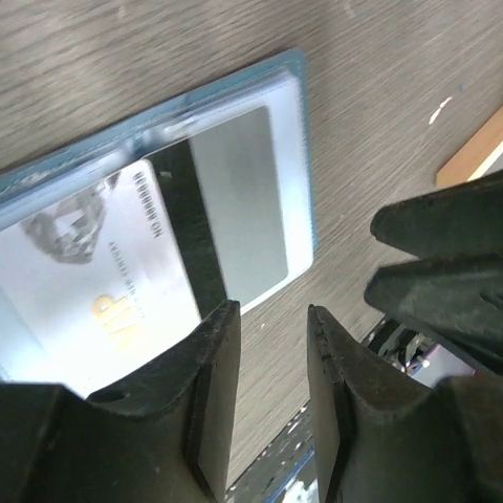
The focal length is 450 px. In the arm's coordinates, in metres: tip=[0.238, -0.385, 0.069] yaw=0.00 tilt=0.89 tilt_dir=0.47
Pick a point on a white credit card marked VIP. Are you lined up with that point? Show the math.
White credit card marked VIP: at (85, 262)
Where the gripper would land, going straight down: (192, 266)
Error right in the image ~ -0.039 m
Error up in the image ~ 0.018 m
Image right, in the arm's axes = (cos(yaw), sin(yaw)) = (cos(0.00), sin(0.00)) = (1.000, 0.000)
Image up, in the arm's axes = (-sin(yaw), cos(yaw)) = (0.000, 1.000)
Move = error right * image right + error up * image up = -0.039 * (1.000, 0.000) + 0.018 * (0.000, 1.000) = (-0.039, 0.018) m
Goal = tip + move = (0.238, -0.385) + (-0.039, 0.018) = (0.199, -0.367) m
Length of the move = sqrt((-0.039)**2 + 0.018**2) = 0.043 m
Lined up (within 0.02 m)? 0.043 >= 0.02, so no
